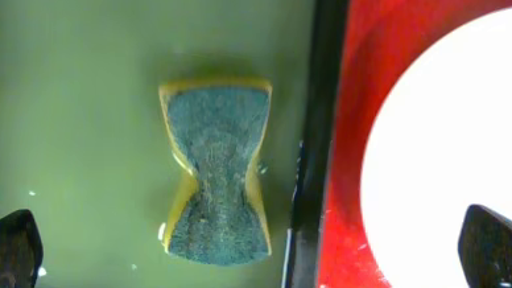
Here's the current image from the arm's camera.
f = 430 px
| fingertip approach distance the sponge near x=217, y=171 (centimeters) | 10 |
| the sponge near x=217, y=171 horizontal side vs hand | left |
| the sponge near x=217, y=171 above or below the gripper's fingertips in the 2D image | above |
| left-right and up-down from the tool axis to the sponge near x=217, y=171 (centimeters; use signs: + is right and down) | (-2, 6) |
